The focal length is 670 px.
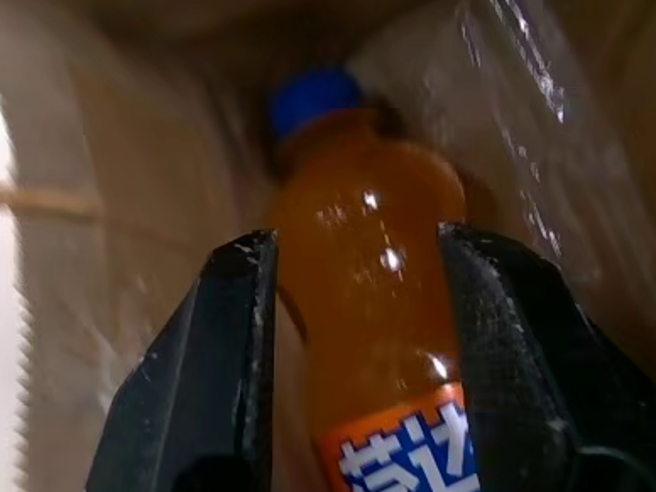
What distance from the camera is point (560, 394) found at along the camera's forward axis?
0.066 meters

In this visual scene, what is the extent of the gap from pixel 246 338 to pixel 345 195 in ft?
0.191

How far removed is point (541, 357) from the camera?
0.069 meters

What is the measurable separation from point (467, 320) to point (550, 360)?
0.017 m

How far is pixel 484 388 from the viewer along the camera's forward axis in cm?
8.0

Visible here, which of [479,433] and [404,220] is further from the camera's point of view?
[404,220]

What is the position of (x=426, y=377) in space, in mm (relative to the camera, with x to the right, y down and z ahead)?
(17, 23, 121)

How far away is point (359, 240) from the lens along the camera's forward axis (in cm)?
12.1

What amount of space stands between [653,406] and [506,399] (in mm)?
14

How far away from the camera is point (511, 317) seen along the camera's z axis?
75 mm

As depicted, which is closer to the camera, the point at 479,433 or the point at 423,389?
the point at 479,433

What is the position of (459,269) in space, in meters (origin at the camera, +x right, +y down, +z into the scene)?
(0.017, 0.003, 0.088)

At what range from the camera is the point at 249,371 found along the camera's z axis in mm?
68

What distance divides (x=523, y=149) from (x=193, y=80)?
69 mm

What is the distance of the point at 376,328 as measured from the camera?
0.385 ft

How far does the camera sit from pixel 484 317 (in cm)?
8.0
